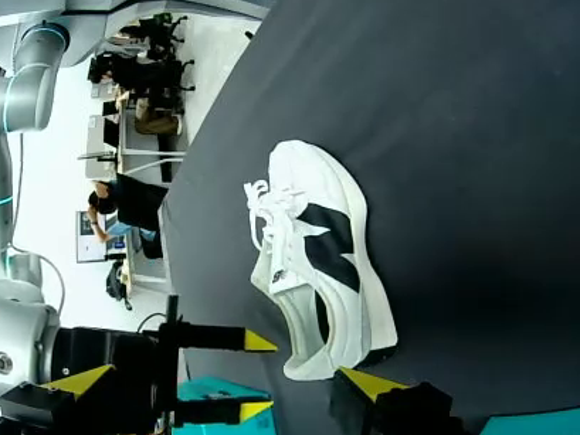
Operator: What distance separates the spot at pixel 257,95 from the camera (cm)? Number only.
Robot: 51.9
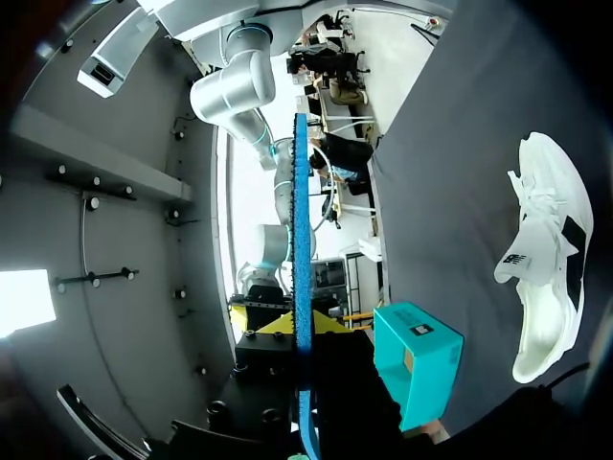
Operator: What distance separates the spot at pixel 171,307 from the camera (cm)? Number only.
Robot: 249.6
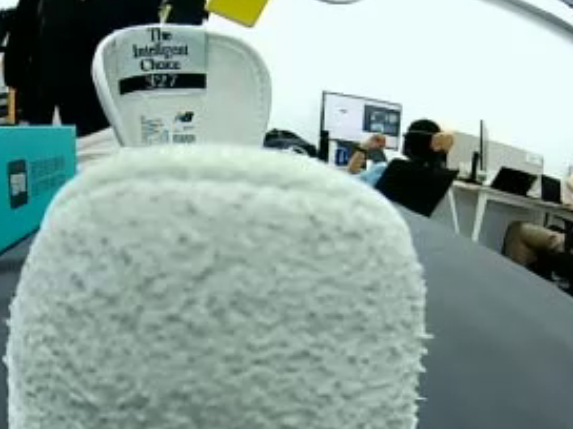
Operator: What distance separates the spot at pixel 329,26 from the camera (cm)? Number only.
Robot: 315.5
